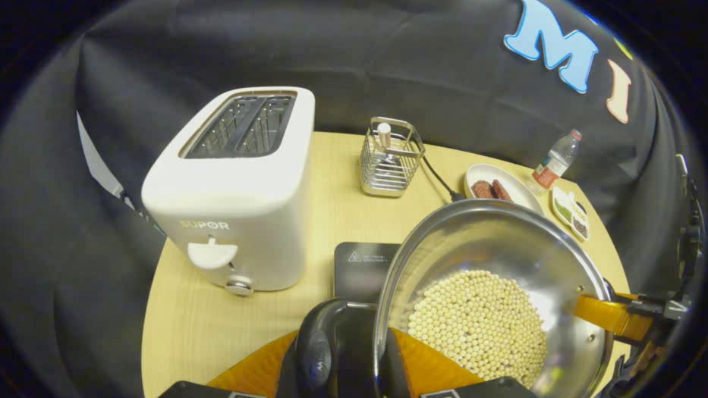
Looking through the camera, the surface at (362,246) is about 26.7 centimetres away.
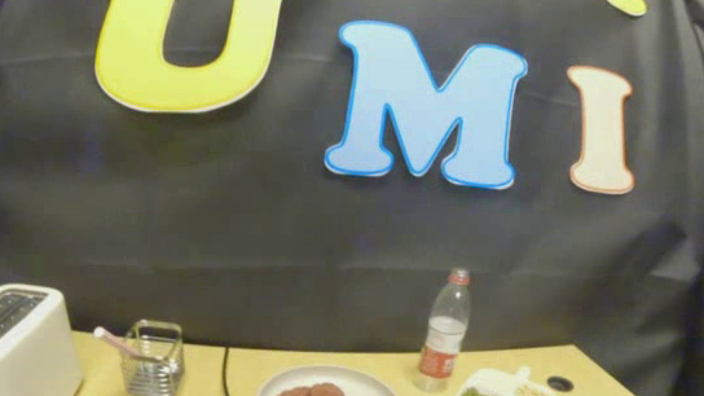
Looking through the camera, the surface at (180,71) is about 61.0 centimetres away.
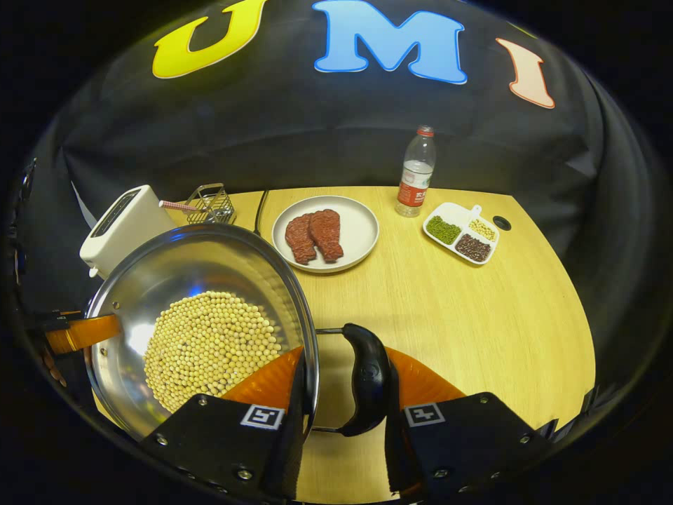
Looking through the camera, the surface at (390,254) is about 42.1 centimetres away.
